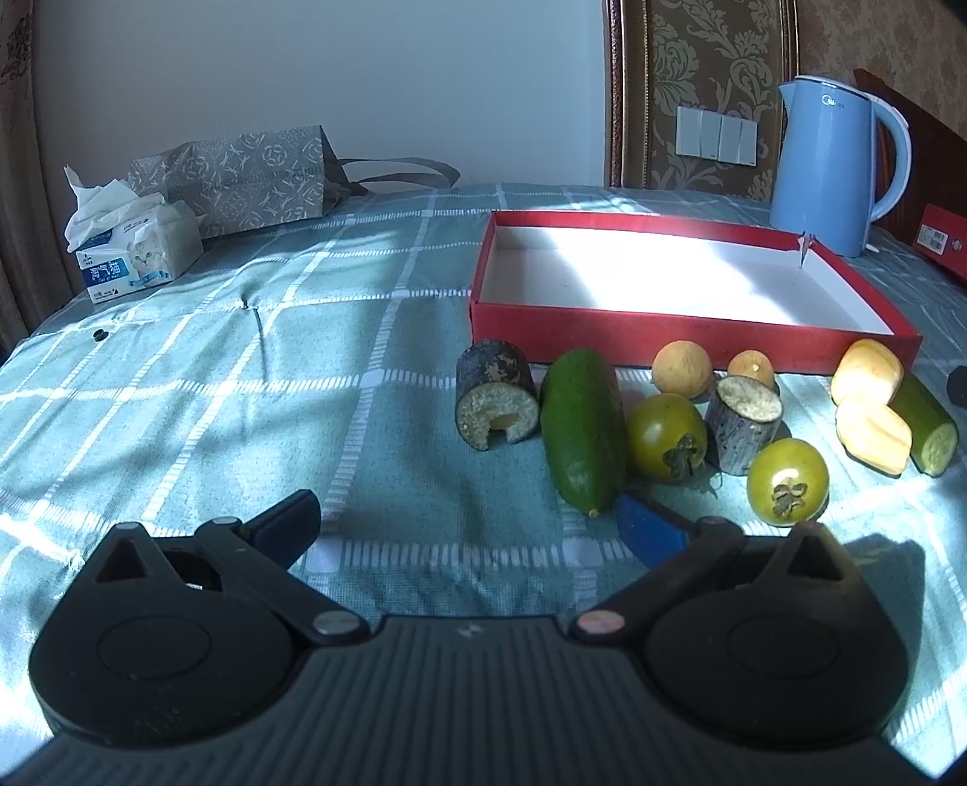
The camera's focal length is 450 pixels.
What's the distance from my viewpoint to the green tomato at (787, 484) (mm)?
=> It's about 128 millimetres away.
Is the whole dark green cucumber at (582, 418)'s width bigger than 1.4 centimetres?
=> Yes.
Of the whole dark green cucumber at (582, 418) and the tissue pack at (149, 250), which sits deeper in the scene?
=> The farther one is the tissue pack.
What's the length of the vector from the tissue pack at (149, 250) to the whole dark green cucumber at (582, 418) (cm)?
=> It comes to 45.2 centimetres.
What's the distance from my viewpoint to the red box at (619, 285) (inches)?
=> 12.1 inches.
